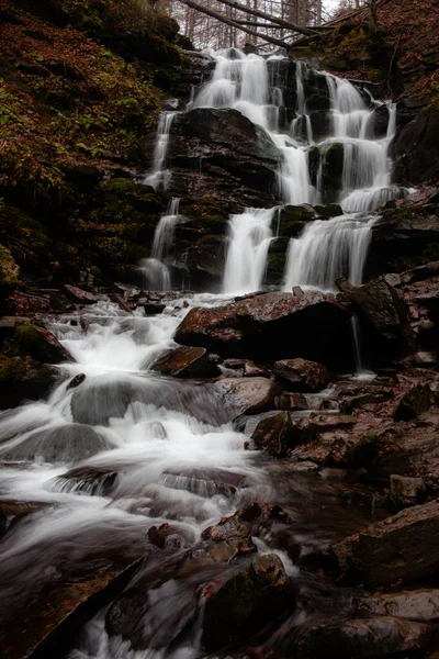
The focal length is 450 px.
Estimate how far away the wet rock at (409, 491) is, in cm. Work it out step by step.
Endpoints: (389, 489), (425, 489)
True span ≈ 29.1 cm
Span in pixels = 425 - 389 = 36 px
Depth = focal length * true span / span in pixels = 450 * 29.1 / 36 = 363.8 cm
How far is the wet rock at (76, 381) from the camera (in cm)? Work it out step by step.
Endpoints: (66, 389), (85, 374)
True span ≈ 34.0 cm
Span in pixels = sqrt((85 - 66)^2 + (389 - 374)^2) = 24 px
Depth = focal length * true span / span in pixels = 450 * 34.0 / 24 = 637.5 cm
